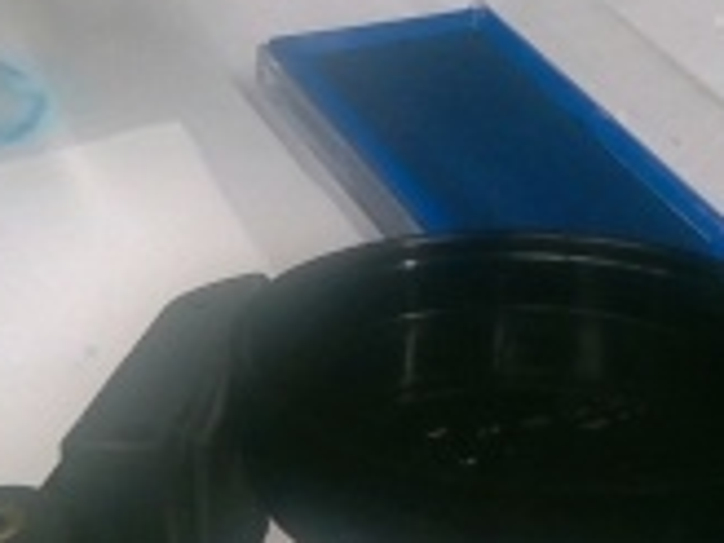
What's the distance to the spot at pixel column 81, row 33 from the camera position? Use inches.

12.4 inches.

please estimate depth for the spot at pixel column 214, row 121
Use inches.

11.4 inches.

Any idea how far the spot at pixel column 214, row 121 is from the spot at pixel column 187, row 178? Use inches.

1.1 inches.

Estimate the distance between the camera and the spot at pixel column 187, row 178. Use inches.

10.6 inches.

